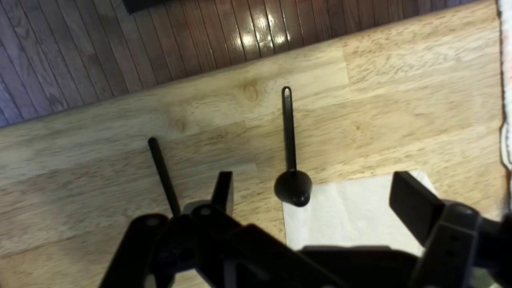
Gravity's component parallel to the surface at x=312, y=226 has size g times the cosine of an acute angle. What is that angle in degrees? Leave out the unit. 90
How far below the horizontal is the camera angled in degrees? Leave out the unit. 73
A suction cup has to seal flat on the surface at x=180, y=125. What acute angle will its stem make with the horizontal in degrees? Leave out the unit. 90
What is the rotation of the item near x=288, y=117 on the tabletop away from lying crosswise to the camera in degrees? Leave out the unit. 84
